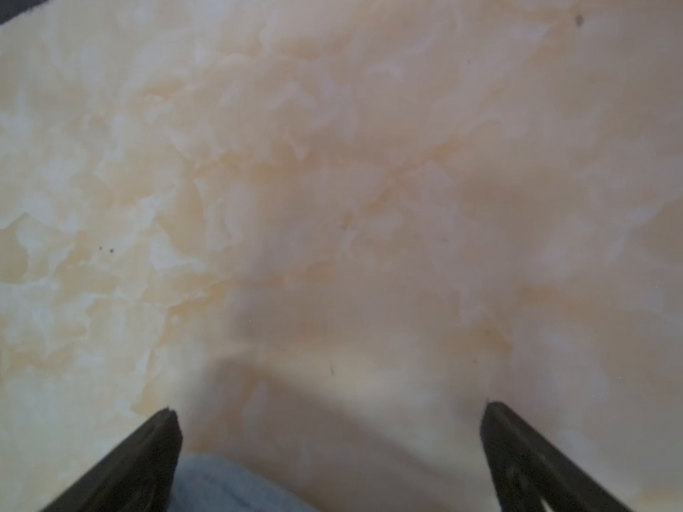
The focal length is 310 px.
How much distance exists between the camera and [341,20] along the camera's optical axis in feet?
0.381

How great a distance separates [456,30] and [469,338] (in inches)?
3.90

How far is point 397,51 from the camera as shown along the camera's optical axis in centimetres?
11.2

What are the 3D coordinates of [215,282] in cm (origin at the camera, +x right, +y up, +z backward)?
(-5.0, -1.0, -12.4)

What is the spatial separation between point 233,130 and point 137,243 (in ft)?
0.198

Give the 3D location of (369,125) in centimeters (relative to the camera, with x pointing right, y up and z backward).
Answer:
(1.0, 4.4, -11.4)

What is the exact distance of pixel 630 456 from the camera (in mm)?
99

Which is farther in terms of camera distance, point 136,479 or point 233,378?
point 233,378

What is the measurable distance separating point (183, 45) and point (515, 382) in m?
0.175

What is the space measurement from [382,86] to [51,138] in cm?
15.3

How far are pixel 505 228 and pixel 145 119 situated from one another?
0.148 m

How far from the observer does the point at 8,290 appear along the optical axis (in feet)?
0.472

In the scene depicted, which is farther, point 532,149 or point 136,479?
point 532,149

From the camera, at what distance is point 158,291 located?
5.06 inches

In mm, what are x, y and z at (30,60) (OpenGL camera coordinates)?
(-151, 88, -146)

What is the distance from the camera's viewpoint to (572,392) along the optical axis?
0.102 m

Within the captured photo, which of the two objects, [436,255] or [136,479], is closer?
[136,479]

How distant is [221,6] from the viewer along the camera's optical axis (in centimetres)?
12.6

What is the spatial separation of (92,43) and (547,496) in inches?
8.70

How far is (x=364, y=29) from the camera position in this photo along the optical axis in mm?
115

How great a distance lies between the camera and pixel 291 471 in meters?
0.119
